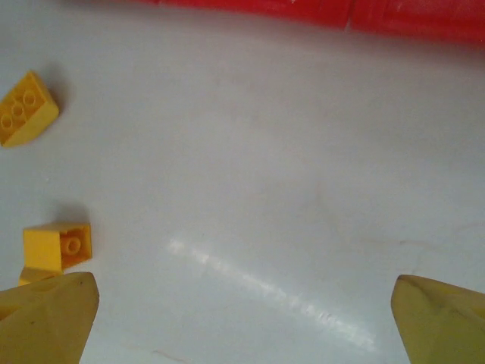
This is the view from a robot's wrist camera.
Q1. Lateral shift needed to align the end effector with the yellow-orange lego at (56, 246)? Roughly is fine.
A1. The side-to-side move that centers the gripper on the yellow-orange lego at (56, 246) is 6 inches to the left.

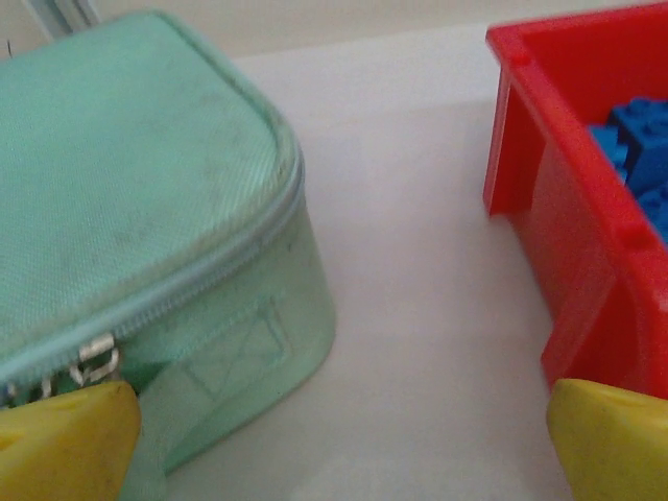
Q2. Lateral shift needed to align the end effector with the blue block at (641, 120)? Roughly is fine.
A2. The side-to-side move that centers the gripper on the blue block at (641, 120) is 5 inches to the right.

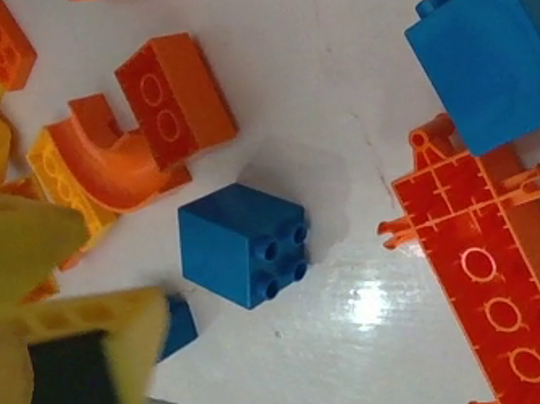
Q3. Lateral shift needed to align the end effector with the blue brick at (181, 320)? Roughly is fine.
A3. The side-to-side move that centers the gripper on the blue brick at (181, 320) is 3 inches to the left.

